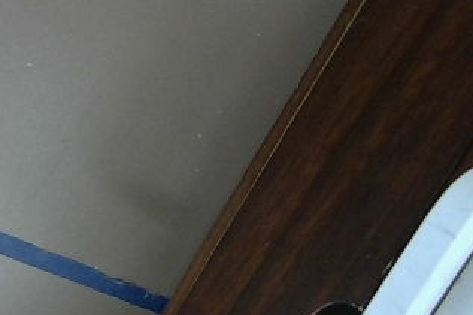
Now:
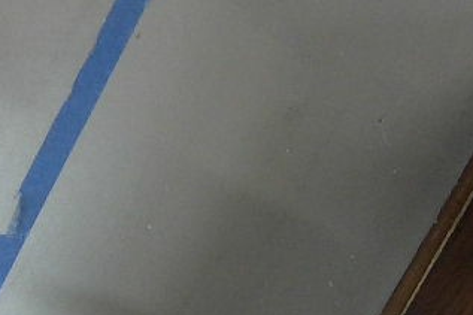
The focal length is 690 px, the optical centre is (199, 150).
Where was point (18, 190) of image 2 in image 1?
out of view
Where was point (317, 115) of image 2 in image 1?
out of view
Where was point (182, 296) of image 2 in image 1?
[61, 133]
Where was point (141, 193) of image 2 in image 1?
[21, 31]
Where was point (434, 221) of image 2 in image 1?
[297, 86]
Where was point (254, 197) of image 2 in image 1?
[127, 47]
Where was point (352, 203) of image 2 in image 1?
[220, 62]
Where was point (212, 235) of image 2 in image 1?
[89, 78]
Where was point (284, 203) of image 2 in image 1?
[156, 55]
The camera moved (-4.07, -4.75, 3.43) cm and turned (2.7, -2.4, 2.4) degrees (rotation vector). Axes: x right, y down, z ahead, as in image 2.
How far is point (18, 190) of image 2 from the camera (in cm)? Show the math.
Match in image 1: out of view, so can't triangulate
Estimated depth ≈ 23.5 cm
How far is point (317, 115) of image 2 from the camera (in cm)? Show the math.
Match in image 1: out of view, so can't triangulate
Estimated depth ≈ 26.1 cm
